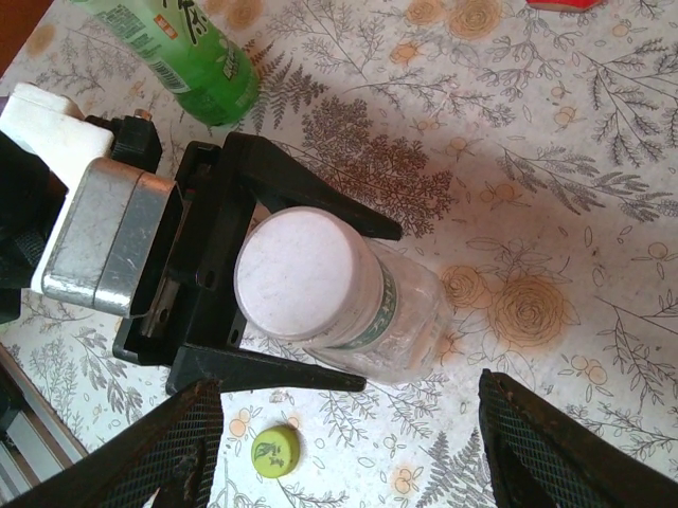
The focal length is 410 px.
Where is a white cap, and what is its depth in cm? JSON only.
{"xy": [305, 273], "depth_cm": 11.4}
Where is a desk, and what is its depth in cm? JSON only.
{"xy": [551, 191], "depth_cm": 25.4}
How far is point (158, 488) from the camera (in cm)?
6.8
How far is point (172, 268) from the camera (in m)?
0.165
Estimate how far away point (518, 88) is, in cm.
27.8
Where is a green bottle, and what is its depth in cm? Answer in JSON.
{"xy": [196, 58], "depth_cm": 29.1}
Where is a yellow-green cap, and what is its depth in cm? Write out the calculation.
Position in the image: (275, 453)
Endpoints: (251, 451), (301, 451)
Apparent size = 301 - 251 = 50 px
Actual size ~ 3.2 cm
Distance from the camera = focal length * actual size / apparent size = 410 * 3.2 / 50 = 26.2 cm
